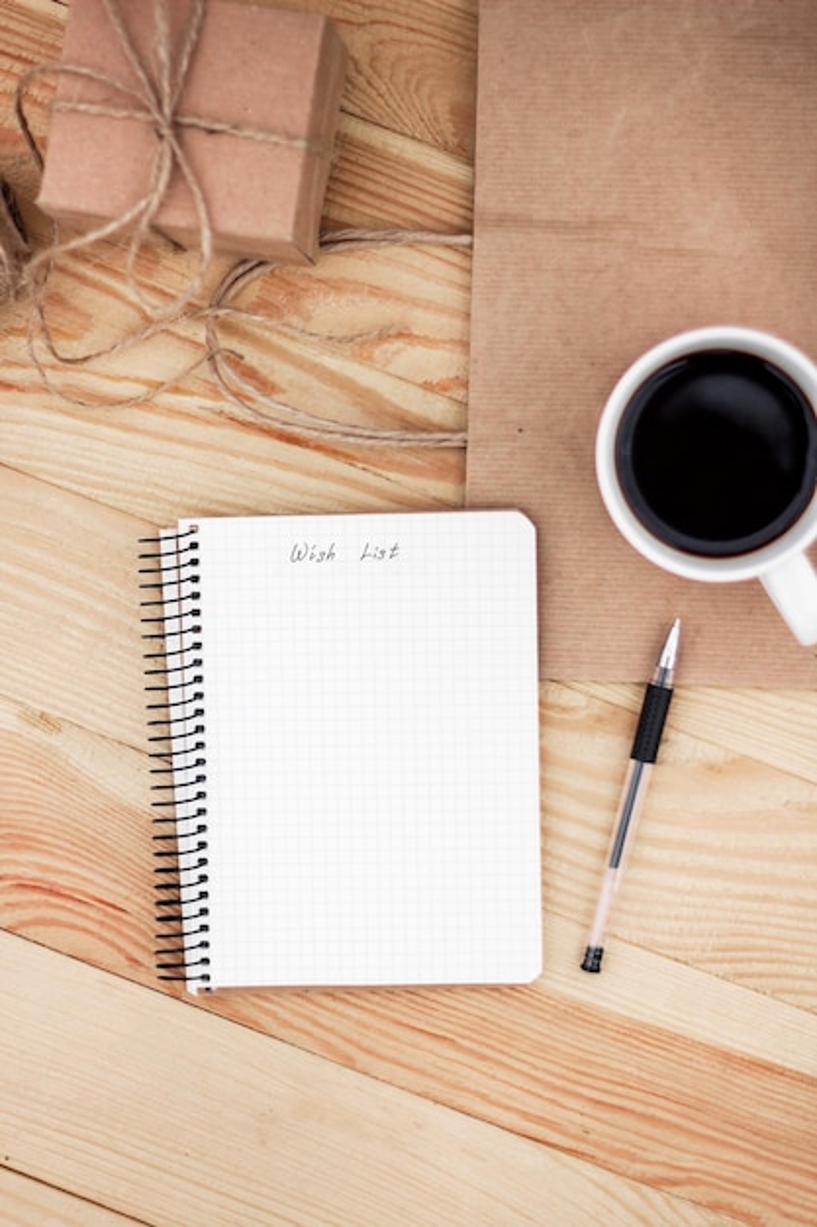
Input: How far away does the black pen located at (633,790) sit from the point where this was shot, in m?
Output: 0.724
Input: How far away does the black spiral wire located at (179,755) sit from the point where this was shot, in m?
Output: 0.735
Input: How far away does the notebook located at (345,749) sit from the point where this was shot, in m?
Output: 0.732
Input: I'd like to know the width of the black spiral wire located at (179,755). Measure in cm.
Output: 2.1
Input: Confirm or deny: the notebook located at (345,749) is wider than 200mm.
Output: No.
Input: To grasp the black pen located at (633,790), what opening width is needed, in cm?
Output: 0.8
